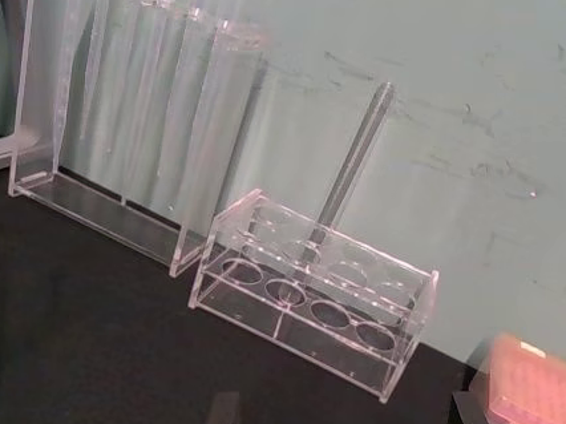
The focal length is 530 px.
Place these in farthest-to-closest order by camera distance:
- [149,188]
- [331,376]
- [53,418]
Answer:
1. [149,188]
2. [331,376]
3. [53,418]

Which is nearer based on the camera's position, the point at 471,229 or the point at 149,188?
the point at 471,229

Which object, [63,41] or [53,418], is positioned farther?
[63,41]

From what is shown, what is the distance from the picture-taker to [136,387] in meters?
0.301

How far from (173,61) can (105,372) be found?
9.49 inches

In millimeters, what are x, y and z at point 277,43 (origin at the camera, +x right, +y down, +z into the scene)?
(-4, -124, 394)

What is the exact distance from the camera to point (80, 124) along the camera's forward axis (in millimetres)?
473

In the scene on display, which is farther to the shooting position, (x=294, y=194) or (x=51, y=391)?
(x=294, y=194)

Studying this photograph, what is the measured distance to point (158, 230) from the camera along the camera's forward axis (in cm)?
44.3

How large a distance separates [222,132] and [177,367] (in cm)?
19.2

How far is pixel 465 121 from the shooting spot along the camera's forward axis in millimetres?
362

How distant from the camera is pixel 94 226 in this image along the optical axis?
1.384ft

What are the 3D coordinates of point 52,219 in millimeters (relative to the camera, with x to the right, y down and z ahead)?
(-176, 7, 415)

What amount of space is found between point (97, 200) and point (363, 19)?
26.0 centimetres

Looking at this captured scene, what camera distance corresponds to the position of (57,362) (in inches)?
11.79

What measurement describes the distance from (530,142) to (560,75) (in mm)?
47

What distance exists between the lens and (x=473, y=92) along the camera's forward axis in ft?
1.162

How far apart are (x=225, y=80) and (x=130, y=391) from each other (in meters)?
0.237

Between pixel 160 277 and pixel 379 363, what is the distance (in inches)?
6.87

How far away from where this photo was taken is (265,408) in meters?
0.316

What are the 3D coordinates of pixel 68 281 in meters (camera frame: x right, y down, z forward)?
(-0.144, 0.047, 0.361)

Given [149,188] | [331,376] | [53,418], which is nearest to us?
[53,418]

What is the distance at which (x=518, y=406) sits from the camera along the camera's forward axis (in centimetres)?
30.8
